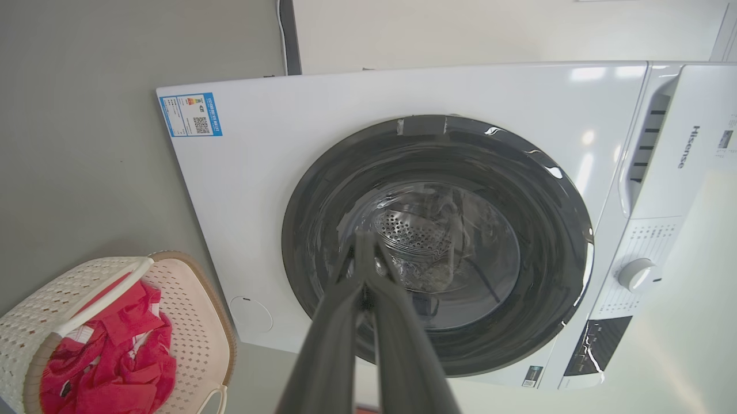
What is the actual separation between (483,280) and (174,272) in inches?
21.06

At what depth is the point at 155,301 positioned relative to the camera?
44.9 centimetres

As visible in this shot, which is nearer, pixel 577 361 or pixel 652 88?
pixel 652 88

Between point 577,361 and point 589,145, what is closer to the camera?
point 589,145

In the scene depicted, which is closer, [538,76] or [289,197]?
[538,76]

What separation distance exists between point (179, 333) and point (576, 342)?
75.3cm

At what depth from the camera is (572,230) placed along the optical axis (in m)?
0.418

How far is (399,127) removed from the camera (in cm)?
39.4

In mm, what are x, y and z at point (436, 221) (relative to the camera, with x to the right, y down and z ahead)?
(125, 3, 513)

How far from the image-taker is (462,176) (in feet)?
1.398

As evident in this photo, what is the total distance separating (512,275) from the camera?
0.492 meters

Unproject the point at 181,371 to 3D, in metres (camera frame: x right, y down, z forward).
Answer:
(-0.323, 0.262, 0.472)

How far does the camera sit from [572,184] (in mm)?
388

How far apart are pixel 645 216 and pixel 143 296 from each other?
2.558ft

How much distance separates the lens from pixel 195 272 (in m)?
0.466

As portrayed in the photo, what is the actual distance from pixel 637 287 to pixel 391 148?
1.578ft

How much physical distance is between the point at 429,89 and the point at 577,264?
362 mm

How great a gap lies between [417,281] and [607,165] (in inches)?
14.19

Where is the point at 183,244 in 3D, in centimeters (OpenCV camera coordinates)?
(-36.4, 4.8, 55.0)

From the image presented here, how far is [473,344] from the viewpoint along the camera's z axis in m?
0.520

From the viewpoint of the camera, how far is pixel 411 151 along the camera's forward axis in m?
0.410
